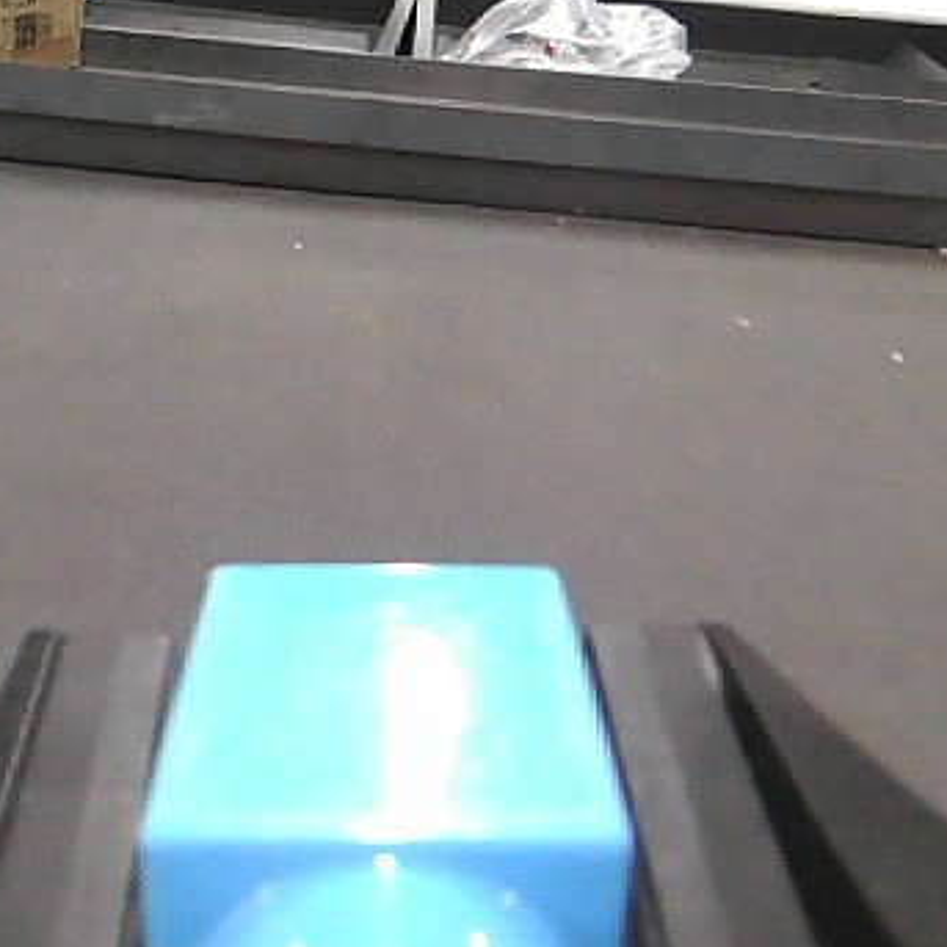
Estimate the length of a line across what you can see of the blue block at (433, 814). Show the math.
Physical span ~ 3.1 cm
Edge pixels: (144, 814), (630, 814)
Span in the image = 630 - 144 = 486 px
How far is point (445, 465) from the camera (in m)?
0.70
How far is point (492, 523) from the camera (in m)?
0.65
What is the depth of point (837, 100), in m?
1.16
